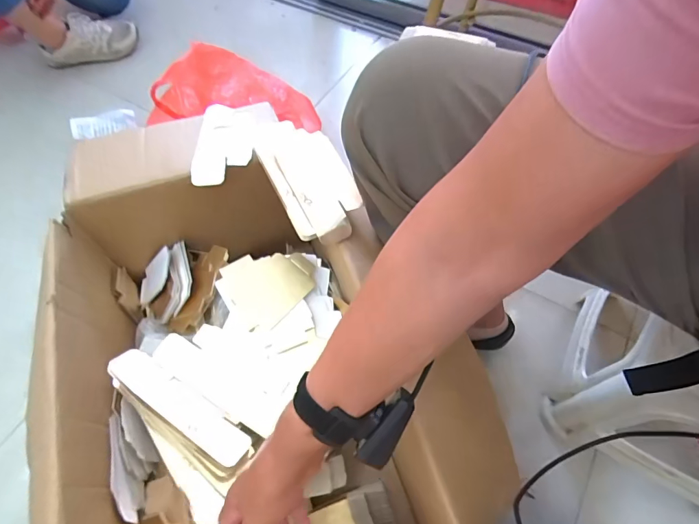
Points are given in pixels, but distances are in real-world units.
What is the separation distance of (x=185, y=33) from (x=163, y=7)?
0.313ft

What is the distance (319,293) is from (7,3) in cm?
96.3

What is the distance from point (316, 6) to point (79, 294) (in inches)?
44.21

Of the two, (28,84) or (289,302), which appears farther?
(28,84)

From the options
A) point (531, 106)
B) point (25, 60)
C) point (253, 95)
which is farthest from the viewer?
point (25, 60)

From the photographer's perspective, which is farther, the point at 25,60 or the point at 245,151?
the point at 25,60

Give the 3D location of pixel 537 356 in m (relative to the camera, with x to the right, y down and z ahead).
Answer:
(0.327, 0.165, 0.713)

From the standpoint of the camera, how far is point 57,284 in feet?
1.664

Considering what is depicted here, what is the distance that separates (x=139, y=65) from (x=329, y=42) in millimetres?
540

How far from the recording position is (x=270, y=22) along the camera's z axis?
4.112 ft

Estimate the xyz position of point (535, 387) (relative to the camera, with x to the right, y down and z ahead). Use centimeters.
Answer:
(31.9, 21.5, 70.2)

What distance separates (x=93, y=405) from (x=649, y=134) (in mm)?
569

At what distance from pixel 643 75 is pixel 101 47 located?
1.295 meters

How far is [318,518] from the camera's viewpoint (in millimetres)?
508

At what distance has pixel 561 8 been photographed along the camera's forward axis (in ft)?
3.898

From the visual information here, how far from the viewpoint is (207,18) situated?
4.065ft

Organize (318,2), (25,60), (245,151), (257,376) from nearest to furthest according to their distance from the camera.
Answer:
(257,376), (245,151), (25,60), (318,2)

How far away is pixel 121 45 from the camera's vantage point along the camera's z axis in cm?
110.1

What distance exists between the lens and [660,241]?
0.349m

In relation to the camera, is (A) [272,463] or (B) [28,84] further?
(B) [28,84]

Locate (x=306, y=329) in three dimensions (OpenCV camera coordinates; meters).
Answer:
(-0.058, 0.092, 0.556)

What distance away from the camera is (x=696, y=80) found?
0.153 metres

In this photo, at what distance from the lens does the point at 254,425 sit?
1.679ft
